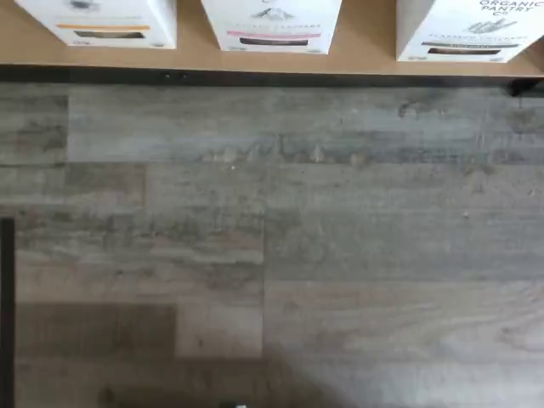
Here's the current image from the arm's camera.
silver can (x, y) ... Silver can not found.
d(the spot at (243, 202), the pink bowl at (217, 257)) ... Pink bowl not visible.
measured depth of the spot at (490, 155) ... 25.0 in.
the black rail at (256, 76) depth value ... 24.7 in.
